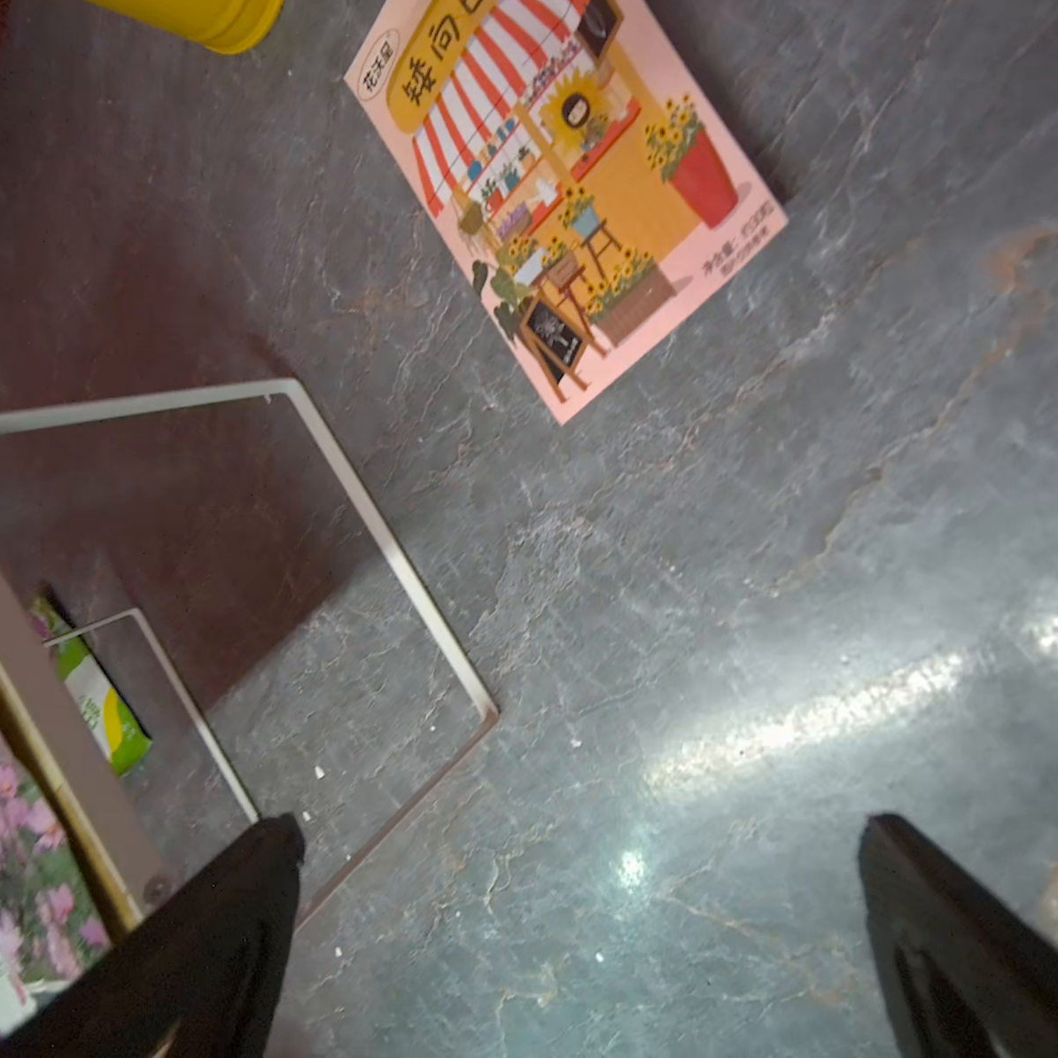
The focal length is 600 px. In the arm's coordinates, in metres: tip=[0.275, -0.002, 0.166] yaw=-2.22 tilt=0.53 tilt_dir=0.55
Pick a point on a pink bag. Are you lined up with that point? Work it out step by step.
Pink bag: at (558, 197)
Going straight down, the gripper lands at: (774, 550)
Offset right in the picture ≈ -0.092 m
Offset up in the picture ≈ 0.122 m
Picture right, in the arm's axes = (cos(yaw), sin(yaw)) = (cos(-2.22), sin(-2.22)) = (-0.605, -0.797)
Picture up, in the arm's axes = (-sin(yaw), cos(yaw)) = (0.797, -0.605)
Move = offset right × picture right + offset up × picture up = -0.092 × (-0.605, -0.797) + 0.122 × (0.797, -0.605) = (0.153, 0.000) m
New position = tip + move = (0.275, -0.002) + (0.153, 0.000) = (0.428, -0.002) m
Distance to move = √(0.153² + 0.000²) = 0.153 m
Lined up (within 0.02 m)? 0.153 ≥ 0.02, so no
